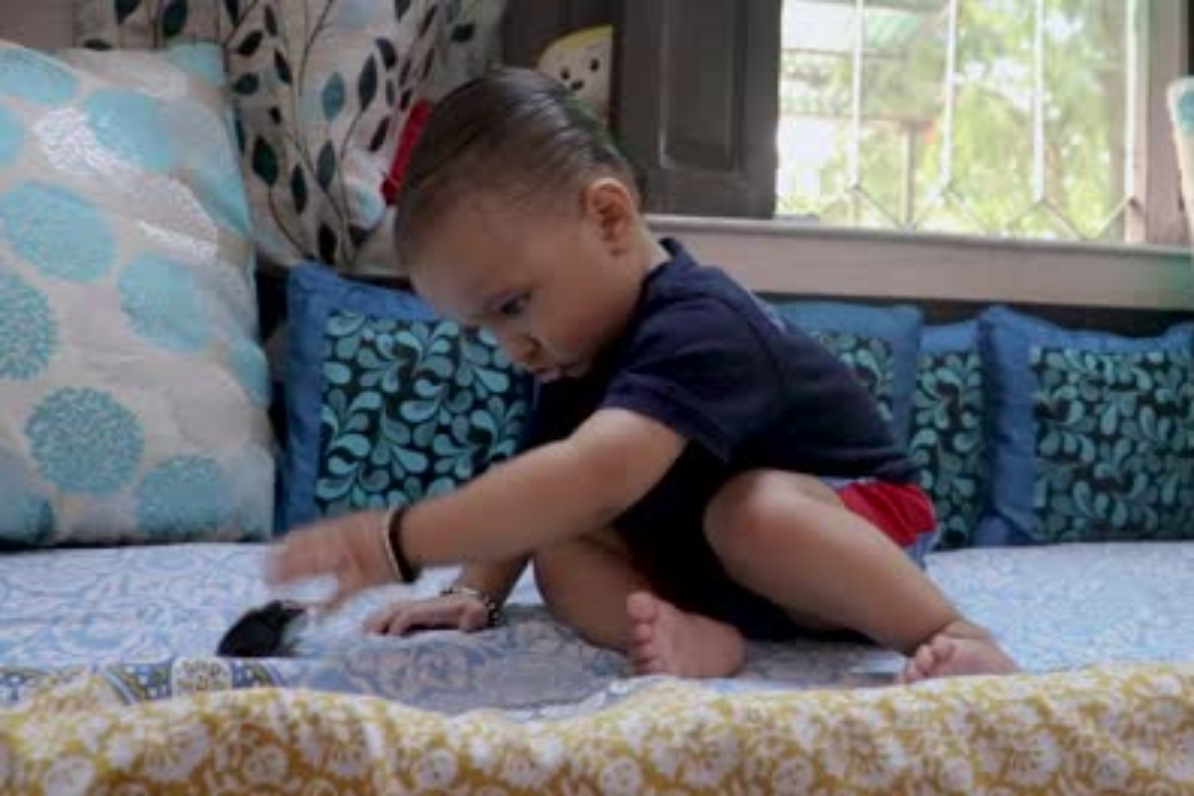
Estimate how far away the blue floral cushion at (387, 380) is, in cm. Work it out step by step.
Edge pixels: (303, 263), (301, 524)
Physical size ≈ 30.8 cm
Size in pixels = sqrt((303 - 301)^2 + (524 - 263)^2) = 261 px
Focal length ≈ 1220 px
Distance = focal length * physical size / size in pixels = 1220 * 30.8 / 261 = 144.0 cm
